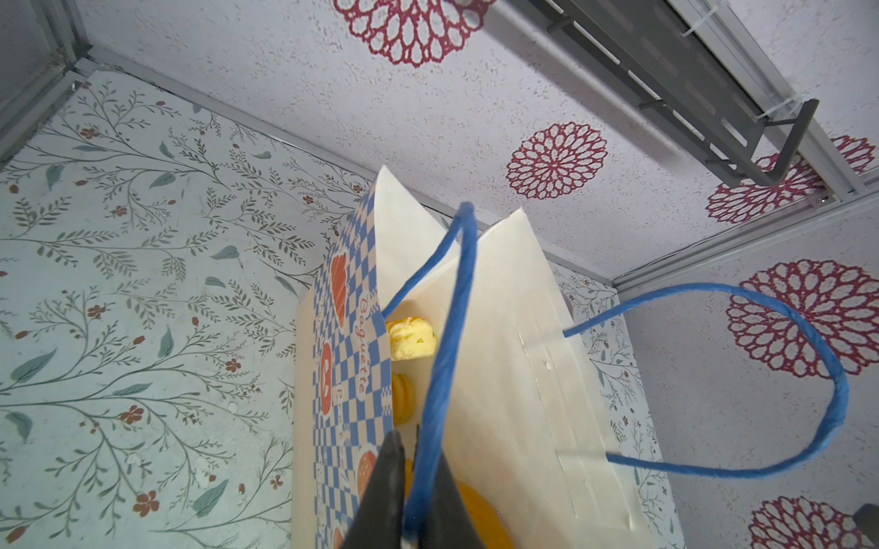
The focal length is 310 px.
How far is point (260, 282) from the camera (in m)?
0.40
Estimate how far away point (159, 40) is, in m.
0.42
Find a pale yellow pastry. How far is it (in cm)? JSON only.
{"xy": [410, 332], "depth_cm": 34.9}
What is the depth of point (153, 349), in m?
0.32
